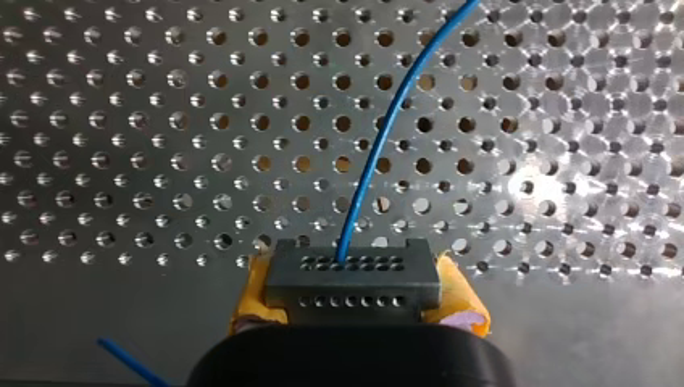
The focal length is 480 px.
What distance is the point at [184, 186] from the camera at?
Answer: The point at [184, 186] is at a depth of 24.3 centimetres.
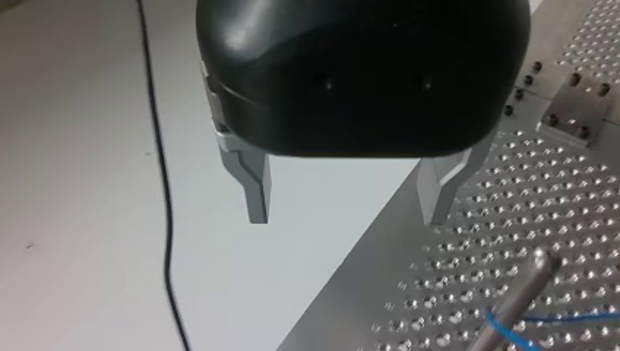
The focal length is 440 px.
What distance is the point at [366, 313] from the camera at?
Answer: The point at [366, 313] is at a depth of 32.9 centimetres.
